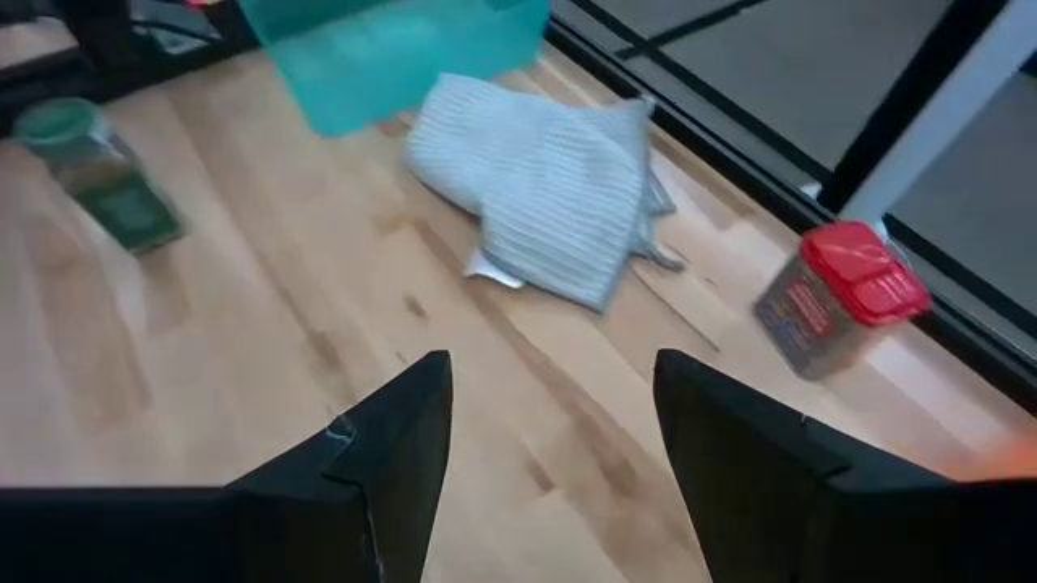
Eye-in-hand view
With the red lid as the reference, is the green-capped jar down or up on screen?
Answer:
Up
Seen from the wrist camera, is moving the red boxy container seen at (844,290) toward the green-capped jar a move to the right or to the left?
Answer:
Left
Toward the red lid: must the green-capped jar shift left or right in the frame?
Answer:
Right
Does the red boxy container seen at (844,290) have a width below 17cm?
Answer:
Yes
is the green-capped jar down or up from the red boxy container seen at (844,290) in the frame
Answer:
Up
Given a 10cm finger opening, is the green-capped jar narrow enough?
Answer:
Yes
